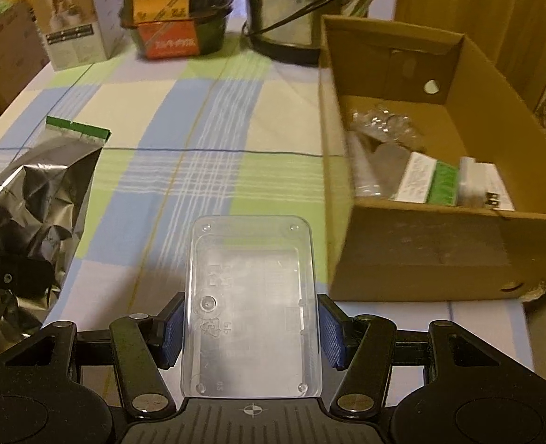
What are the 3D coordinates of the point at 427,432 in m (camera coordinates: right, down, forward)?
(0.027, 0.036, 0.048)

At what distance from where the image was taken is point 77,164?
6.31 inches

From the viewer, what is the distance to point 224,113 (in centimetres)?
47.7

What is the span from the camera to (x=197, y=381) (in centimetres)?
11.7

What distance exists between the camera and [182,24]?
510 millimetres

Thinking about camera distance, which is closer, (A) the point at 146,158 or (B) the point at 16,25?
(A) the point at 146,158

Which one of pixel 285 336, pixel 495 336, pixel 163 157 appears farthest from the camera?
pixel 163 157

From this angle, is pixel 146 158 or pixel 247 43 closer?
pixel 146 158

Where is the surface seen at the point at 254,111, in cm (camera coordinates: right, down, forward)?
(-2.5, -15.6, 47.8)

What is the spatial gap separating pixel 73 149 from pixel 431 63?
476mm

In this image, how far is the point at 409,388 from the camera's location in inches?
9.50

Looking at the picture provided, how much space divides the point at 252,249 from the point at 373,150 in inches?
11.41

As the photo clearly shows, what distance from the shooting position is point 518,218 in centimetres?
19.7

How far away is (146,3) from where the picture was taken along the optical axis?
477mm

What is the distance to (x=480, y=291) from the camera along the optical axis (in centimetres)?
28.0

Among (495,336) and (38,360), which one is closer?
(38,360)

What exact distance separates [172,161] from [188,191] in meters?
0.058

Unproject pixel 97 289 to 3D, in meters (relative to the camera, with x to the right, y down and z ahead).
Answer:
(-0.170, 0.066, 0.307)

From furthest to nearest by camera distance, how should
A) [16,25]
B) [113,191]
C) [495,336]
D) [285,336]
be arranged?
[16,25] → [113,191] → [495,336] → [285,336]

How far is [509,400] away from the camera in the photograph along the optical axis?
2.02 inches

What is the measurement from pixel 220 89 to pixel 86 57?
0.325 metres

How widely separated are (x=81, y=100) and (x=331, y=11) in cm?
44.2

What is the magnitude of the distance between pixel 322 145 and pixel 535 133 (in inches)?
9.97
